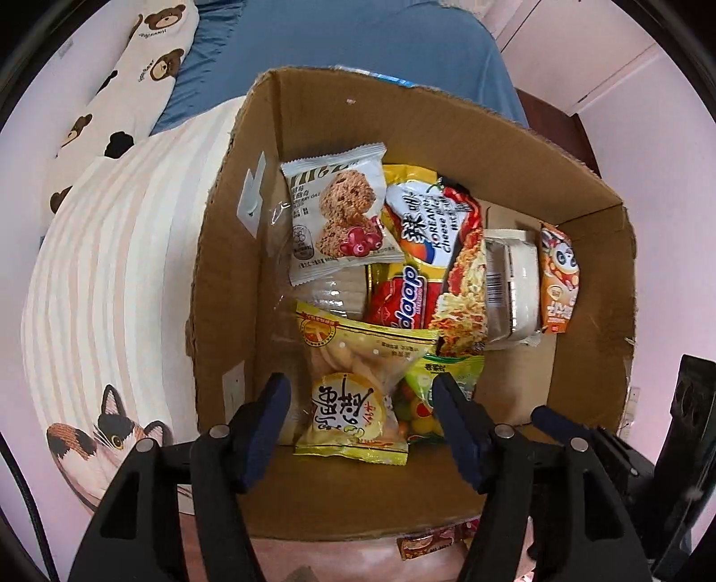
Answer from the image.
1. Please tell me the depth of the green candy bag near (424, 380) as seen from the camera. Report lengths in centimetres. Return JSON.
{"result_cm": 19.1}
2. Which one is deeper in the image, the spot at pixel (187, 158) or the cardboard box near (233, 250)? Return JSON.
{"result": "spot at pixel (187, 158)"}
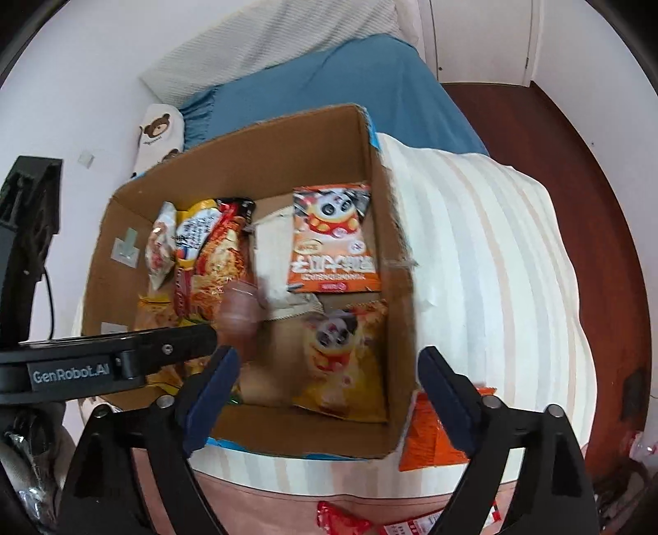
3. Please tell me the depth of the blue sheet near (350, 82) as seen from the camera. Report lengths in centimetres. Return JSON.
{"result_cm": 78.0}
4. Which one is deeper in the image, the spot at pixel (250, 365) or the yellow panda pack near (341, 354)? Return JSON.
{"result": "spot at pixel (250, 365)"}
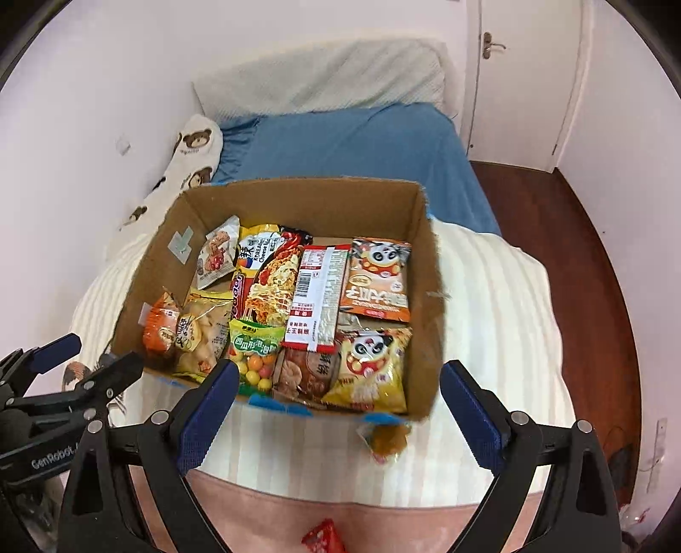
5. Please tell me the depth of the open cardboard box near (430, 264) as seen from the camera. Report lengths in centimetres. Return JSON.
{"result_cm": 24.5}
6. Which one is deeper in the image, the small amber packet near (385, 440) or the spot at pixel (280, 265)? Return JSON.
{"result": "spot at pixel (280, 265)"}
